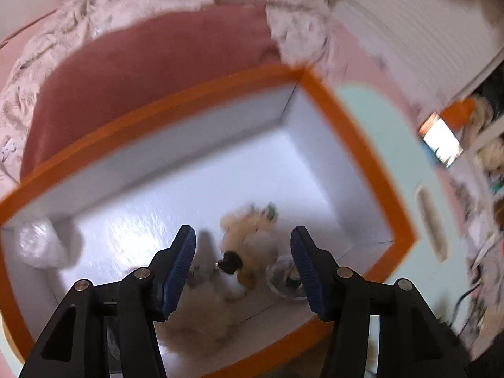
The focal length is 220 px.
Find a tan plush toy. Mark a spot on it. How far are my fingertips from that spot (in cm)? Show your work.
Where the fingertips would meet: at (241, 232), depth ≈ 13.1 cm
Tan plush toy: at (247, 257), depth ≈ 13.7 cm
Ahead = object depth - fingertip depth = 13.7 - 13.1 = 0.6 cm
Right of the fingertips ≈ 0.4 cm
Down from the fingertips ≈ 1.9 cm
Total distance = √(ahead² + right² + down²) = √(0.6² + 0.4² + 1.9²) = 2.0 cm
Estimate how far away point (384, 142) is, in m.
0.19
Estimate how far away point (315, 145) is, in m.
0.15
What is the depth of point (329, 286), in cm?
6.8
